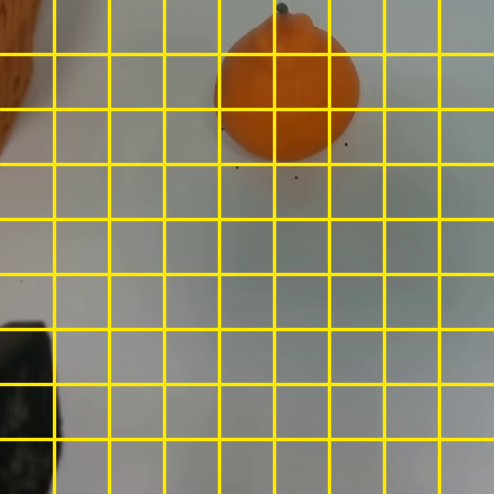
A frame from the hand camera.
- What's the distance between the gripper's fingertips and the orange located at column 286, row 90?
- About 0.339 meters from the orange located at column 286, row 90.
